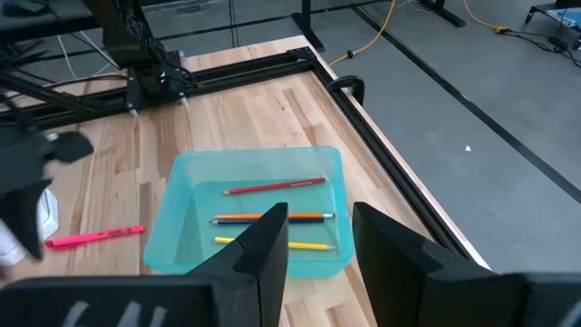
The gripper's remaining advance to be level with the yellow stick seen at (321, 246) is 26 centimetres.
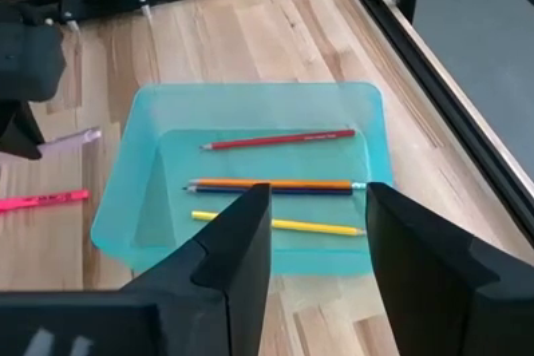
The gripper's remaining advance to be level with the yellow stick seen at (296, 228) is 27 centimetres.
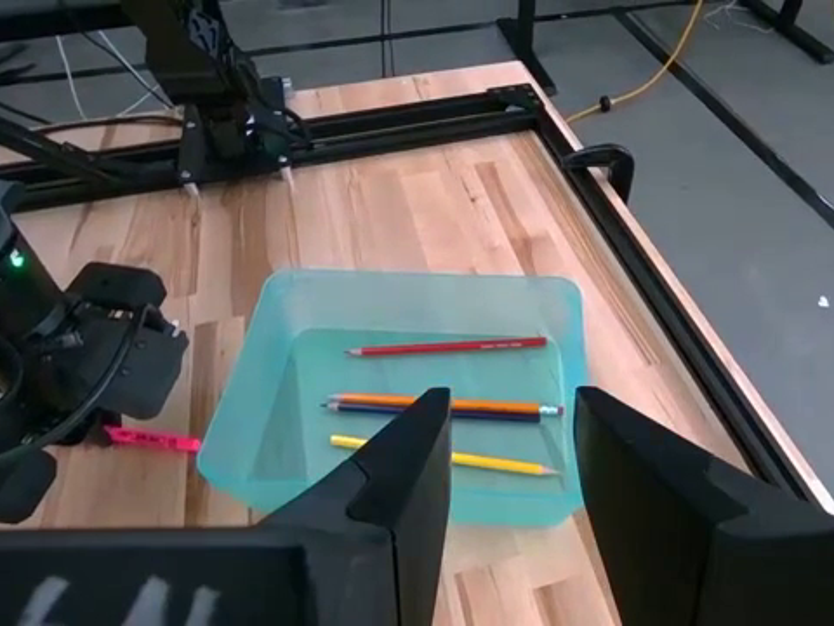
The gripper's remaining advance to be level with the yellow stick seen at (480, 461) is 26 centimetres.
